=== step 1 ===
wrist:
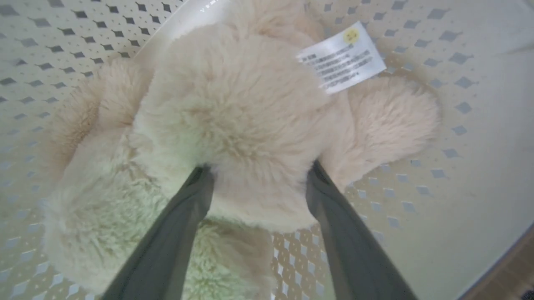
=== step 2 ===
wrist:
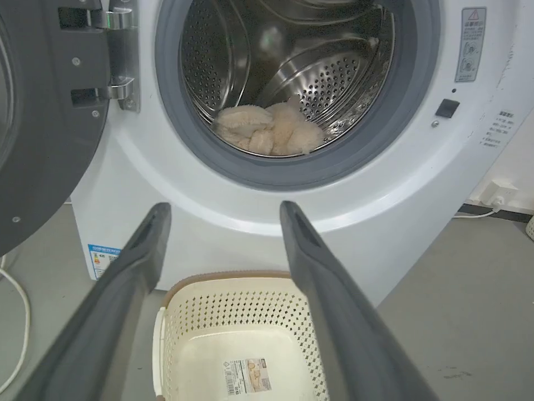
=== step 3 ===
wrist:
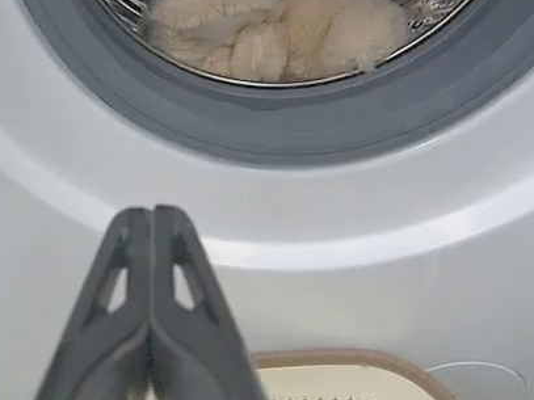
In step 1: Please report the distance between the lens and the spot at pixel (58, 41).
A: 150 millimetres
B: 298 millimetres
A
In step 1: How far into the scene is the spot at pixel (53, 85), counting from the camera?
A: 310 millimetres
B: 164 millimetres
B
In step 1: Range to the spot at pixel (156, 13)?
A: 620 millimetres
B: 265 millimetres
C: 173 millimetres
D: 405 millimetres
C
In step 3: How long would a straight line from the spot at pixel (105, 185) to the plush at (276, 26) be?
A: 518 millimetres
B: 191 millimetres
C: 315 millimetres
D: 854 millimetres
B
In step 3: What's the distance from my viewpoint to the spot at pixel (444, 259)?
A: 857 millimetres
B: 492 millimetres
B
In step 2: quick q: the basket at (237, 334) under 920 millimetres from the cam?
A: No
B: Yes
B
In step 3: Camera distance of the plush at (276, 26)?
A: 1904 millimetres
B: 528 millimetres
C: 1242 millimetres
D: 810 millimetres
B
